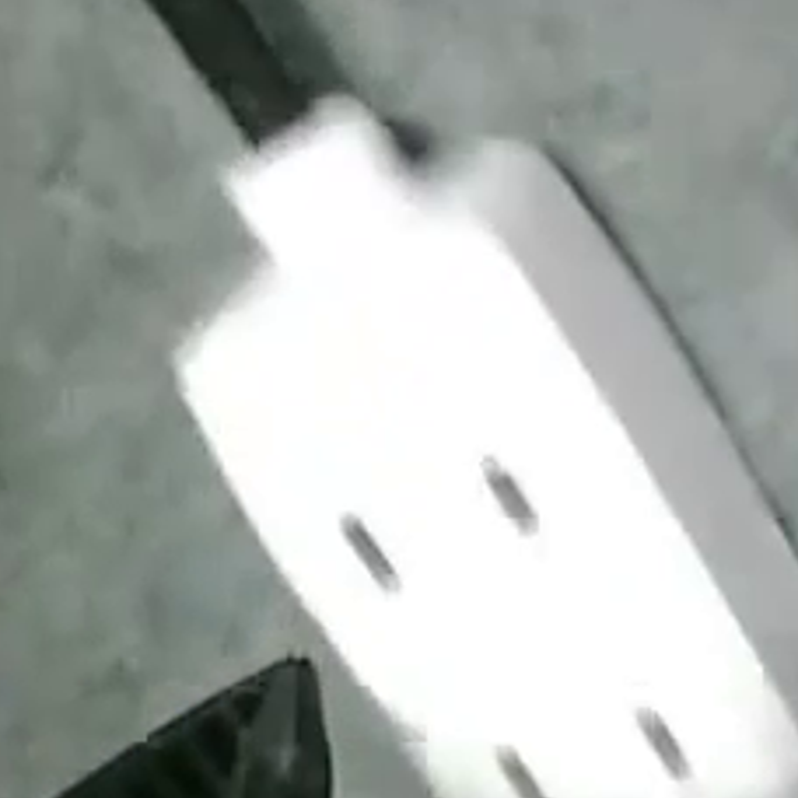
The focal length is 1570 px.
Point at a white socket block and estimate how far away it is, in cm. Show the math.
Position in the image: (502, 554)
Edges: (316, 620), (701, 383)
Size in pixels = sqrt((701 - 316)^2 + (620 - 383)^2) = 452 px
Real size: about 3.7 cm
Depth = focal length * real size / size in pixels = 1570 * 3.7 / 452 = 12.9 cm
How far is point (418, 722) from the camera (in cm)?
13.3
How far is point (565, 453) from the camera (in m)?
0.11
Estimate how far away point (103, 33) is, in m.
0.12
